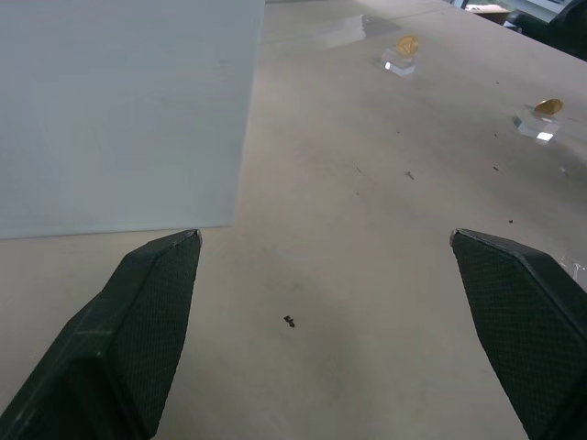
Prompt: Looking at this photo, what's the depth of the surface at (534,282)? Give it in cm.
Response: roughly 6.7 cm

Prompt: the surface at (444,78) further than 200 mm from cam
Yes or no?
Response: yes

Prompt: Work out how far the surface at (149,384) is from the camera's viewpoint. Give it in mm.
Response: roughly 67 mm

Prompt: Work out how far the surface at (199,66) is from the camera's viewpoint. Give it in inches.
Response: roughly 4.6 in

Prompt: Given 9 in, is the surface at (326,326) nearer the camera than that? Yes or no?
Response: yes

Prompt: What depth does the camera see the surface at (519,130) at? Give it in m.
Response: roughly 0.322 m

